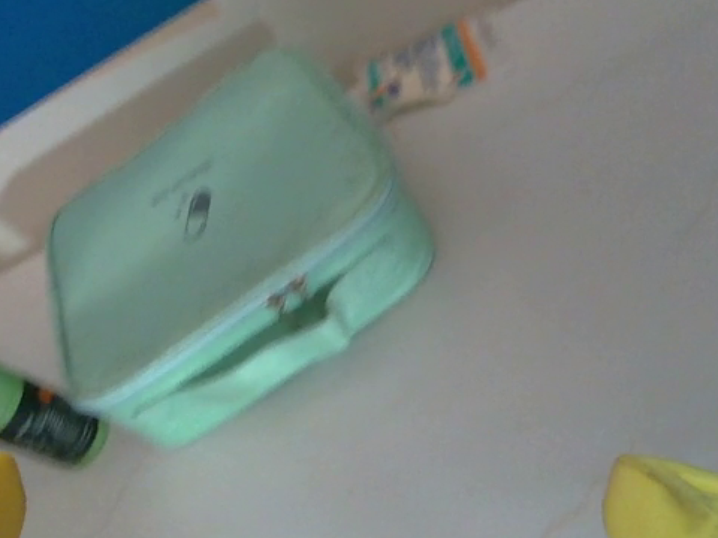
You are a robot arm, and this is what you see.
[request] How far is the fingertip position from the small green bottle?
A: 0.595 m
B: 0.363 m
[reply] B
[request] Distance between end-effector fingertips and the mint-green zip pouch?
A: 0.525 m
B: 0.957 m
C: 1.742 m
D: 0.288 m
[reply] D
